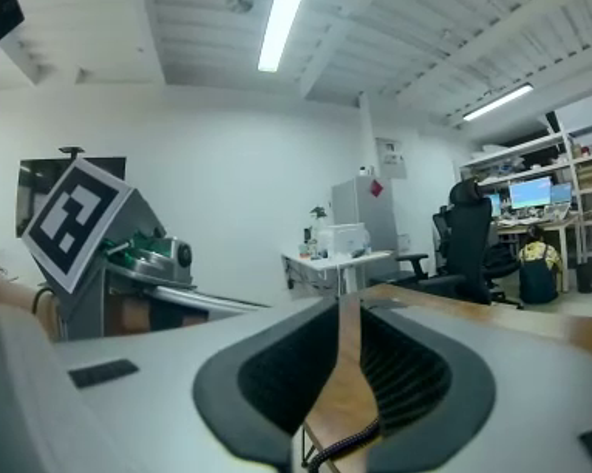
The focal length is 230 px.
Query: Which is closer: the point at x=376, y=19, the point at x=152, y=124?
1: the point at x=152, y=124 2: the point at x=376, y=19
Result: 2: the point at x=376, y=19
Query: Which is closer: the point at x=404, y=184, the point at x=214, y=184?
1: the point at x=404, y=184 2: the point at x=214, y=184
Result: 2: the point at x=214, y=184
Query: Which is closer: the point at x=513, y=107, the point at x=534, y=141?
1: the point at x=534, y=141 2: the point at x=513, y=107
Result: 1: the point at x=534, y=141
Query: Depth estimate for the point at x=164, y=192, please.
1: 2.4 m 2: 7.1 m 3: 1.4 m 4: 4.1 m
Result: 1: 2.4 m
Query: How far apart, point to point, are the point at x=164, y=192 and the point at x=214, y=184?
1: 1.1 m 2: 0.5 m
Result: 2: 0.5 m
